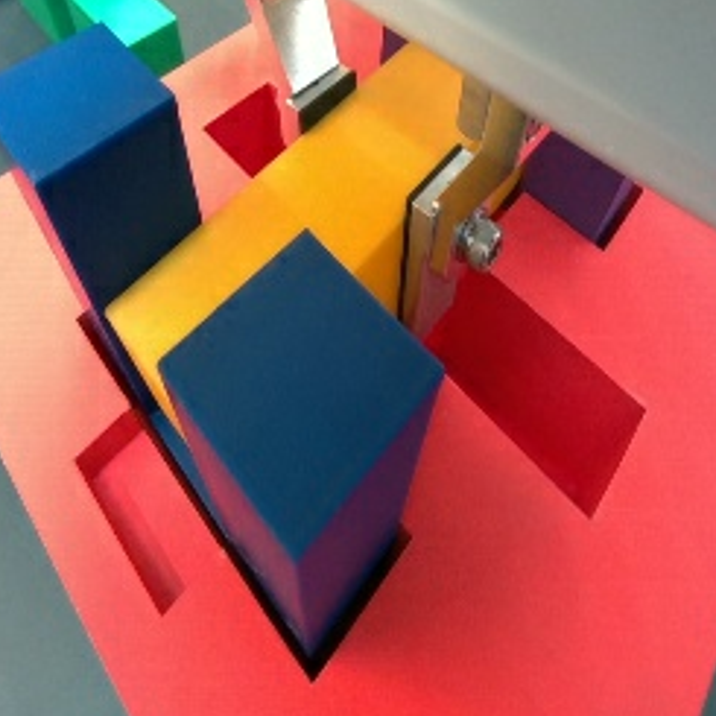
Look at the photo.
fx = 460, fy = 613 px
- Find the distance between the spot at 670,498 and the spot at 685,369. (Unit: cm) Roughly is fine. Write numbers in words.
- Three centimetres
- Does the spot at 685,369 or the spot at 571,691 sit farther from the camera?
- The spot at 685,369
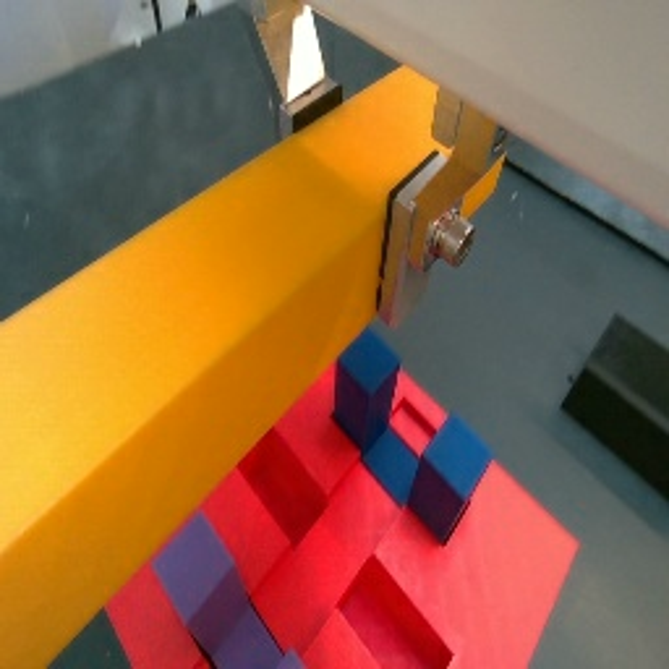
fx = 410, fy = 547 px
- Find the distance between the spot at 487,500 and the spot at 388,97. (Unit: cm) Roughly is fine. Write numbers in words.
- Twenty-two centimetres
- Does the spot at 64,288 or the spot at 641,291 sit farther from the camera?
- The spot at 641,291
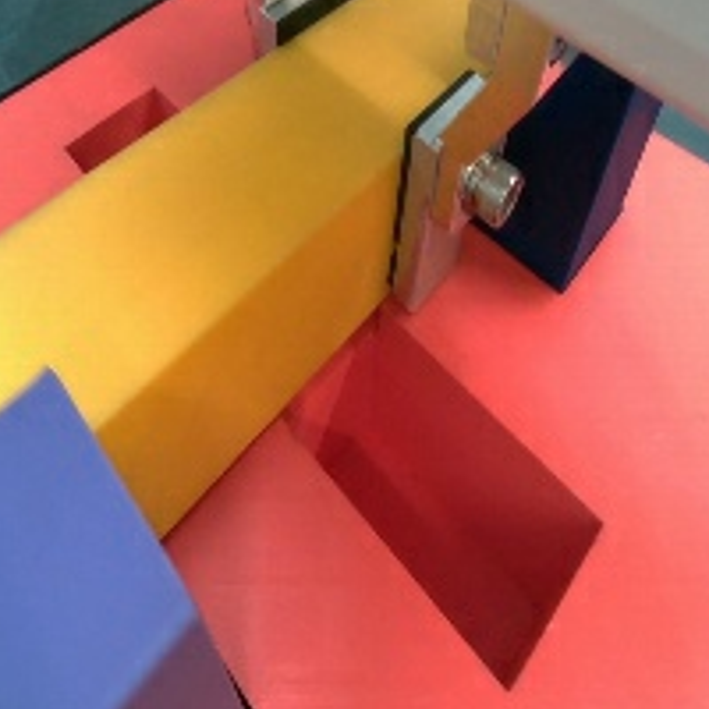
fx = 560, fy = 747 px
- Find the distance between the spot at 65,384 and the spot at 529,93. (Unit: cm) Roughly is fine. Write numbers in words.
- Nine centimetres
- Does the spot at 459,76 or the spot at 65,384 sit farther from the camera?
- The spot at 459,76
